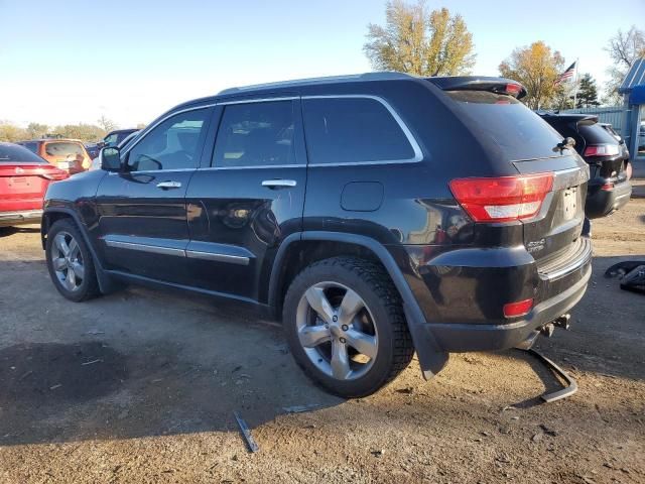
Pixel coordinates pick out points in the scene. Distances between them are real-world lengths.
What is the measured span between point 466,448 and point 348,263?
3.86 ft

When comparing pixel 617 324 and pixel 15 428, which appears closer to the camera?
pixel 15 428

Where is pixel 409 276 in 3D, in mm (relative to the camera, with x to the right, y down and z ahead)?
(469, 187, 2865)

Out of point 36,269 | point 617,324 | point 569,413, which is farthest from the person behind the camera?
point 36,269

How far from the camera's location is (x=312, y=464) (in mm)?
2686

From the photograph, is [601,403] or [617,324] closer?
[601,403]

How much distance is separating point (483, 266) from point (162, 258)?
2.64 meters

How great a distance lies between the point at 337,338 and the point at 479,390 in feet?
3.18

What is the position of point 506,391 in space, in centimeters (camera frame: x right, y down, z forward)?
(115, 93, 332)

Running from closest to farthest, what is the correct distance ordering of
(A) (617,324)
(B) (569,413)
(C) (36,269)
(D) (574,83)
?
(B) (569,413) < (A) (617,324) < (C) (36,269) < (D) (574,83)

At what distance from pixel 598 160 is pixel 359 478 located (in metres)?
5.52

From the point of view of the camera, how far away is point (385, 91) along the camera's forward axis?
3.14 metres

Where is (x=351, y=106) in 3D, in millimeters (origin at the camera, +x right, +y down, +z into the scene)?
(178, -838, 3289)

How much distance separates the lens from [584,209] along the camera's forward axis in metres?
3.57

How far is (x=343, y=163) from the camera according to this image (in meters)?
3.21

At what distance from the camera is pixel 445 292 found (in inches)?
109

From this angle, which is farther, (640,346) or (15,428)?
(640,346)

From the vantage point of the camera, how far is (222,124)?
402cm

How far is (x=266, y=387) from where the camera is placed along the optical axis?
3477mm

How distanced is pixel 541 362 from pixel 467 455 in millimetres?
1300

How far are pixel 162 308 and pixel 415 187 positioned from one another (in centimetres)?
320

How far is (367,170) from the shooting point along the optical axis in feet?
10.0

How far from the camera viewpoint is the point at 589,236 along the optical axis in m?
3.82
